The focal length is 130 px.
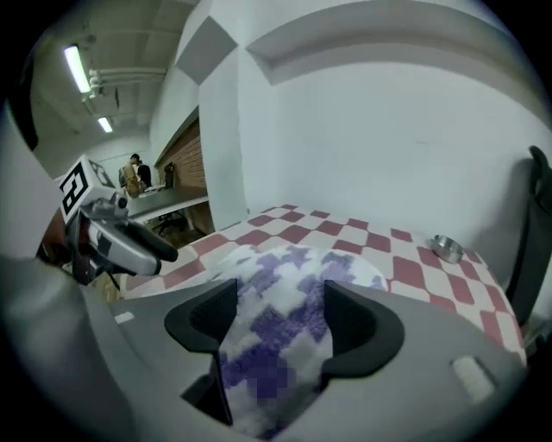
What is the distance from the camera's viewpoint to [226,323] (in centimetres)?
7.1

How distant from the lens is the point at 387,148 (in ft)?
1.021

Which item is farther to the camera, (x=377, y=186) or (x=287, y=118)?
(x=287, y=118)

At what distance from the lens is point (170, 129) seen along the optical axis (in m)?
1.211

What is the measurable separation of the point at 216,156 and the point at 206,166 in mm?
158

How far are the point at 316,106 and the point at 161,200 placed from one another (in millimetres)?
1350

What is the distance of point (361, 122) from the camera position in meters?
0.328

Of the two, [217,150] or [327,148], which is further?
[217,150]

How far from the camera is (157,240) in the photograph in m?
0.156

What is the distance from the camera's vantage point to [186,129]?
1126mm

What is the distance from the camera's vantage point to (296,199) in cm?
58.6

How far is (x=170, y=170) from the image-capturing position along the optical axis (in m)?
1.919

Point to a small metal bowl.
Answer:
(448, 248)

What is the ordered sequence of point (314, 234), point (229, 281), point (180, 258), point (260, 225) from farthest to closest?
point (260, 225)
point (314, 234)
point (180, 258)
point (229, 281)

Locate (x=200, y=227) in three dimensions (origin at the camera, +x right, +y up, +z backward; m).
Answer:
(-1.184, -0.134, -1.849)

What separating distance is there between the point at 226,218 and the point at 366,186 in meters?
0.683

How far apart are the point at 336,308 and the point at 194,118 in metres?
1.486

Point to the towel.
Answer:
[285,260]

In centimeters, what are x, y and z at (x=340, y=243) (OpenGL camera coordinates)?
(15.4, -5.9, -29.6)
